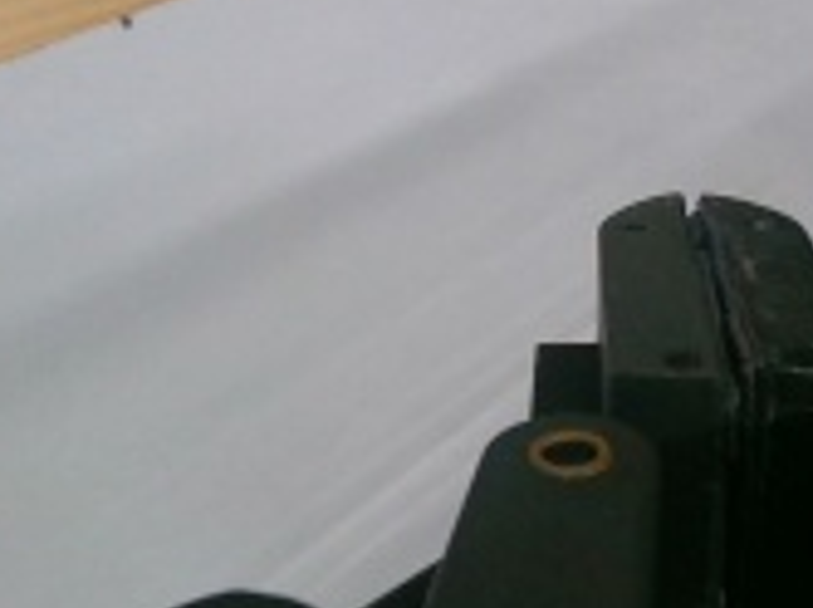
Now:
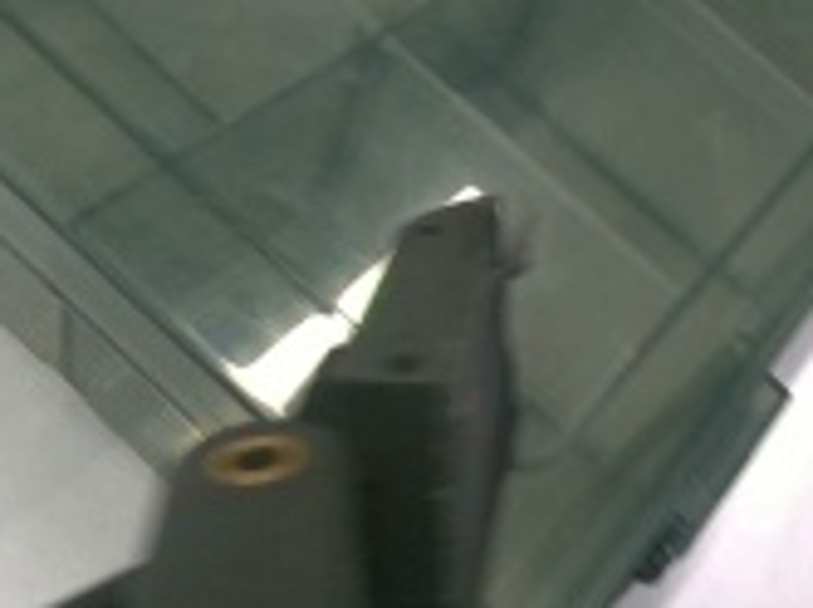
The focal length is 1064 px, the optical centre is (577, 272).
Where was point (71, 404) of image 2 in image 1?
out of view
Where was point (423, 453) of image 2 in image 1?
on the gripper
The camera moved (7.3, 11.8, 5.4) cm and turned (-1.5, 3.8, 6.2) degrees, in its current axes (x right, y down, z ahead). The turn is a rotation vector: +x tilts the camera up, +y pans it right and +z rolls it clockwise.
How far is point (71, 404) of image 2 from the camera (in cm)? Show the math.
In image 1: out of view, so can't triangulate
Depth by eye ≈ 14.0 cm
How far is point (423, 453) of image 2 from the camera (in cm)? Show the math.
In image 1: it moves with the camera, so can't triangulate
Depth by eye ≈ 7.6 cm
